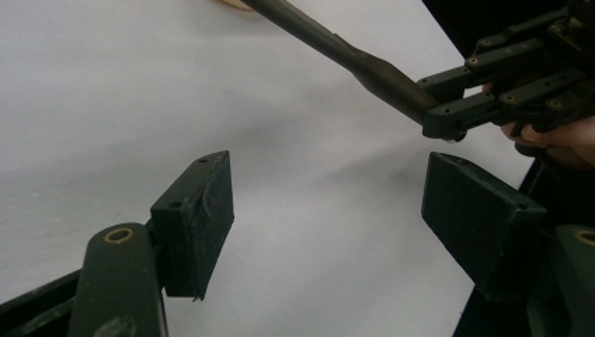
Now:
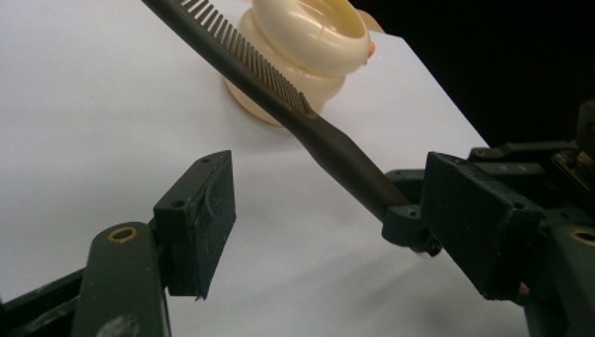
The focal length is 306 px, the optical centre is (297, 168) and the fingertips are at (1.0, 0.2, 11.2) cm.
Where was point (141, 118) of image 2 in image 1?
out of view
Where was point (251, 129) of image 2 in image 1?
[221, 17]
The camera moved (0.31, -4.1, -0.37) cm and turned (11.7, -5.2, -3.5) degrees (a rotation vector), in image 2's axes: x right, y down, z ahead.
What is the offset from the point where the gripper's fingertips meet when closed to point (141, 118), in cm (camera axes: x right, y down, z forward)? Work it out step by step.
Match in image 1: out of view, so can't triangulate
Depth: about 21.5 cm
Right of the camera: about -11.1 cm
Down from the camera: about -3.6 cm
Offset = (right, down, depth) - fingertips = (-11.1, -3.6, 21.5) - (1.0, 0.2, 11.2) = (-12.1, -3.8, 10.3) cm
If I closed now, would that point be between the fingertips? no
